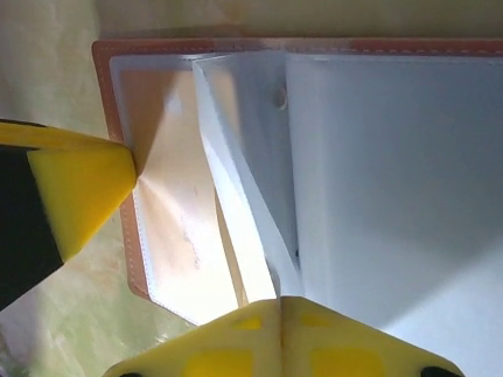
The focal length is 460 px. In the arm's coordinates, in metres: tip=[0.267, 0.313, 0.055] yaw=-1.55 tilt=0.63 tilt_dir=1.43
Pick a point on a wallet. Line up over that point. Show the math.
Wallet: at (439, 189)
Spot straight below the gripper: (361, 241)
Error right in the picture ~ 0.018 m
Error up in the picture ~ 0.020 m
Picture right, in the arm's axes = (cos(yaw), sin(yaw)) = (cos(-1.55), sin(-1.55)) = (0.021, -1.000)
Picture up, in the arm's axes = (-sin(yaw), cos(yaw)) = (1.000, 0.021)
Move = error right * picture right + error up * picture up = 0.018 * (0.021, -1.000) + 0.020 * (1.000, 0.021) = (0.020, -0.018) m
New position = tip + move = (0.267, 0.313) + (0.020, -0.018) = (0.287, 0.295) m
Length of the move = sqrt(0.020**2 + (-0.018)**2) = 0.027 m
Already lined up (within 0.02 m)? 0.027 >= 0.02, so no
